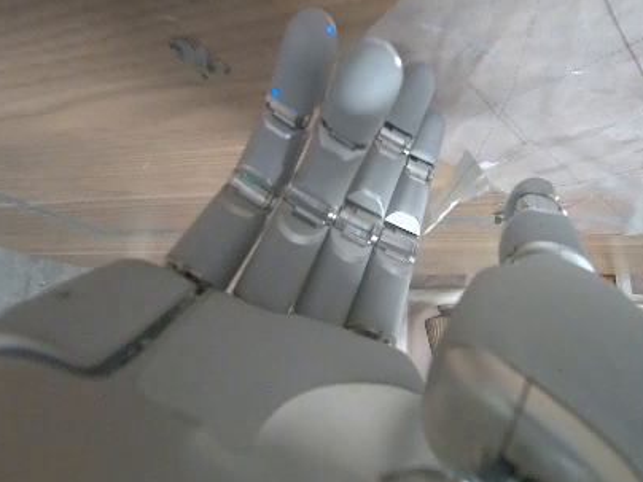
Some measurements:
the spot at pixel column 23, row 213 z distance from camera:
37.0 centimeters
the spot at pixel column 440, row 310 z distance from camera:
55.6 centimeters
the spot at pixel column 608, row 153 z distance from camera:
18.1 centimeters
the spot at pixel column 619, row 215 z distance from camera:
25.7 centimeters
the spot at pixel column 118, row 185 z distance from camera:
28.2 centimeters
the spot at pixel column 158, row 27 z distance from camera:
13.4 centimeters
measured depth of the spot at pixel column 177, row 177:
26.0 centimeters
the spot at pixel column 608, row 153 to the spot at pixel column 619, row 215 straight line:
11.1 centimeters
